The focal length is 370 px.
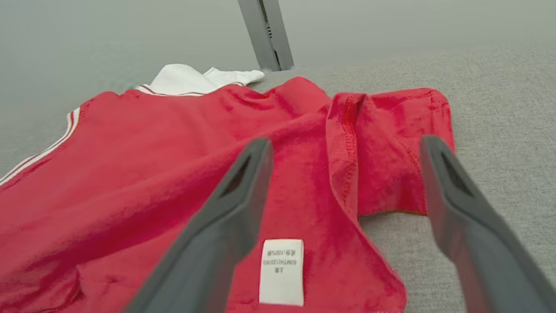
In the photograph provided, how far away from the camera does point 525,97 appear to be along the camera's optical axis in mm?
294

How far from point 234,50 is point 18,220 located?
544 millimetres

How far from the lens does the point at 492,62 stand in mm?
357

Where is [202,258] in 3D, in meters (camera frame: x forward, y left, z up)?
(0.075, 0.014, -0.019)

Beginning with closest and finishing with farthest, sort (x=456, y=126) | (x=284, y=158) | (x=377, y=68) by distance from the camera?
(x=284, y=158)
(x=456, y=126)
(x=377, y=68)

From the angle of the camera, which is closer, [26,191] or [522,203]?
[522,203]

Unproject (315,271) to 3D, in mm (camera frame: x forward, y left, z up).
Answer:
(200, -20, -60)

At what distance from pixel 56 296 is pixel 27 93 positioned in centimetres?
89.9

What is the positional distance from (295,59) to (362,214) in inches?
22.31

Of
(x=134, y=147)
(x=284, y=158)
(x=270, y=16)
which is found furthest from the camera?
(x=270, y=16)

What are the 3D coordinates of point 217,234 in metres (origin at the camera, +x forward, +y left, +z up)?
(0.080, 0.012, -0.016)

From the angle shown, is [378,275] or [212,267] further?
[378,275]

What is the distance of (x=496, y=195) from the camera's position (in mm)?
226

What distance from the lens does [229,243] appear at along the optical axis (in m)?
0.08

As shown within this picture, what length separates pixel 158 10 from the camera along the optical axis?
757 mm

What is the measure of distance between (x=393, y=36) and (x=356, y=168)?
0.56 meters

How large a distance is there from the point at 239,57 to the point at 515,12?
54.4 cm

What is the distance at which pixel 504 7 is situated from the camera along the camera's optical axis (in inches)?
23.38

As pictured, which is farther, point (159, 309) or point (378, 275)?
point (378, 275)

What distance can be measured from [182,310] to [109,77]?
3.043ft

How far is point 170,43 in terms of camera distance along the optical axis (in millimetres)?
799

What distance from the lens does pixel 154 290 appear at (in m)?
0.07

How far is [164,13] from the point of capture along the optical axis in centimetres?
75.8
